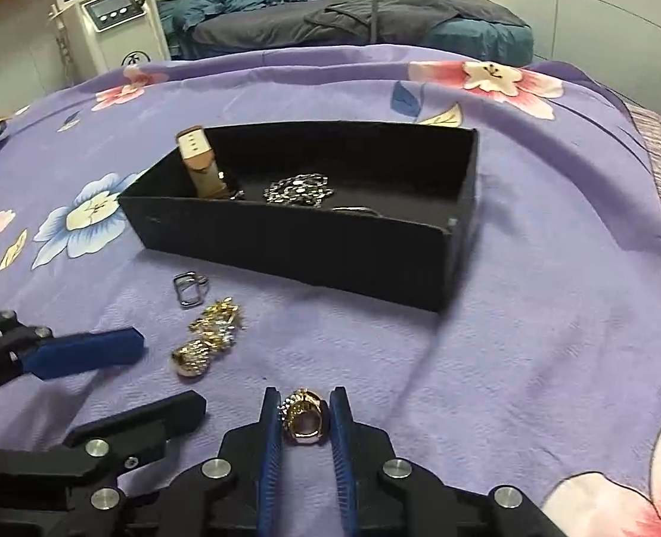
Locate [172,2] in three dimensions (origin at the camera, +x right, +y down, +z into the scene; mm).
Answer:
(-839, -1546, 1528)

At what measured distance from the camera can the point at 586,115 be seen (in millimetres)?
266

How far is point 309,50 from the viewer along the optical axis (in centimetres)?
44.5

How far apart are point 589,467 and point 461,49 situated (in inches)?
35.19

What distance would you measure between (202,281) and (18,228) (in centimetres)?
28.8

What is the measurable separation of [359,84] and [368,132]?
0.651ft

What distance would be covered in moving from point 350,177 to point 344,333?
0.120 meters

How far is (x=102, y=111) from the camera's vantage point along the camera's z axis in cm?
51.3

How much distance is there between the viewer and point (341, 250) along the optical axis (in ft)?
0.493

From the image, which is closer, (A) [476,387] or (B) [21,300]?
(A) [476,387]

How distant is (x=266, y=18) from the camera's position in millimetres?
1113

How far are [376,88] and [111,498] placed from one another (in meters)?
0.386

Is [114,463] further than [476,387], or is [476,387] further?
[476,387]

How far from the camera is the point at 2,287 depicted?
0.717 feet

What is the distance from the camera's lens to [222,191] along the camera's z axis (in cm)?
21.7

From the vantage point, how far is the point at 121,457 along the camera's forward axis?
86mm

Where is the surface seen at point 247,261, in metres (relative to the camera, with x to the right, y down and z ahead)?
(-0.042, -0.004, 0.185)

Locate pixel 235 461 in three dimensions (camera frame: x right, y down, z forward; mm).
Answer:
(-23, 48, 80)

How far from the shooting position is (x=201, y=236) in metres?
0.187

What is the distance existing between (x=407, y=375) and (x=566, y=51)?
4.485ft

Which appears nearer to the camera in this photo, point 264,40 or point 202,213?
point 202,213

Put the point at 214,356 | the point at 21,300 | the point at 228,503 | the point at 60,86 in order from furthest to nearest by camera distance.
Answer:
the point at 60,86, the point at 21,300, the point at 214,356, the point at 228,503

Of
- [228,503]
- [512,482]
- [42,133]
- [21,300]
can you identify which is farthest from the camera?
[42,133]
